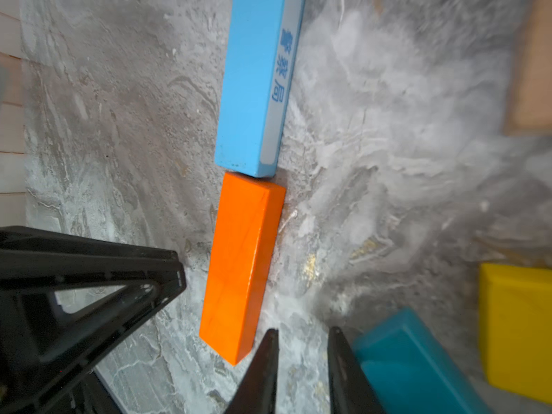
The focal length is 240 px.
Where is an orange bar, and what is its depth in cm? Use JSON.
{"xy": [252, 198], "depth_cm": 10.4}
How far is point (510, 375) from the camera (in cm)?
6.4
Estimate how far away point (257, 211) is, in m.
0.10
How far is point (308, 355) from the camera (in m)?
0.11
